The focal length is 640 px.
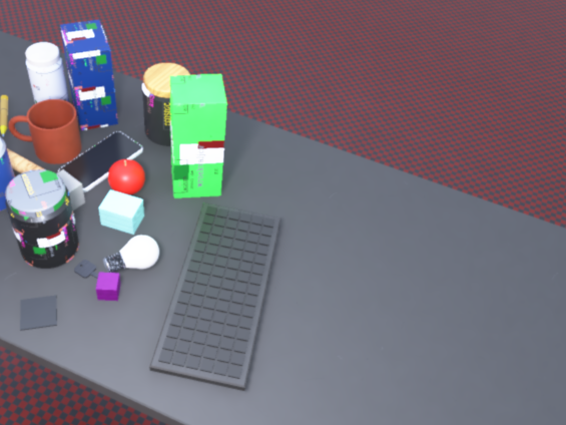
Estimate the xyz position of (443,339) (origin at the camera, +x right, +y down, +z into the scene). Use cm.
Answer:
(23.2, 18.4, 93.7)

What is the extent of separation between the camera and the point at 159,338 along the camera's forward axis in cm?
86.6

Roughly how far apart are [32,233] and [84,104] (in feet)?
1.032

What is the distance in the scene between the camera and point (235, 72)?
254.7 cm

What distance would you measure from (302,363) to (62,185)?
0.412m

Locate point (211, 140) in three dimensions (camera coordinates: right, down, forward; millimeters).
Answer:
(-109, -110, 967)

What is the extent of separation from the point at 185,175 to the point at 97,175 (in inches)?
6.26

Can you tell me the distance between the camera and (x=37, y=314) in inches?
34.55

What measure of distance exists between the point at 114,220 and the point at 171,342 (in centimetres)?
23.1

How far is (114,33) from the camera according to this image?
8.620 feet

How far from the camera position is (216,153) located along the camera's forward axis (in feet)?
3.247

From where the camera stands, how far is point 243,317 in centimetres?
90.0

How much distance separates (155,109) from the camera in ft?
3.480

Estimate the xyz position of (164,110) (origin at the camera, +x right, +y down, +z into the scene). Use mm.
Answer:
(-199, -171, 1059)

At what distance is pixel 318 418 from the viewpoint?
2.737 feet

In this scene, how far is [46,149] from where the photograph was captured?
1.044 meters
